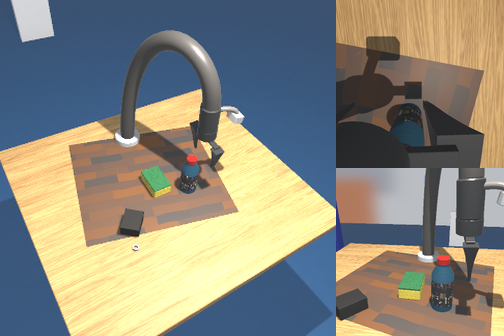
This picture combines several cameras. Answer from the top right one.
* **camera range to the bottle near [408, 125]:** 170 mm
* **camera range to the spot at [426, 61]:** 249 mm
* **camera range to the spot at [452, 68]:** 253 mm
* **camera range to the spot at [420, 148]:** 73 mm
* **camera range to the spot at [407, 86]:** 256 mm
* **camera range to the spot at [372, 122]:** 268 mm
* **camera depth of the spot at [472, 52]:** 249 mm
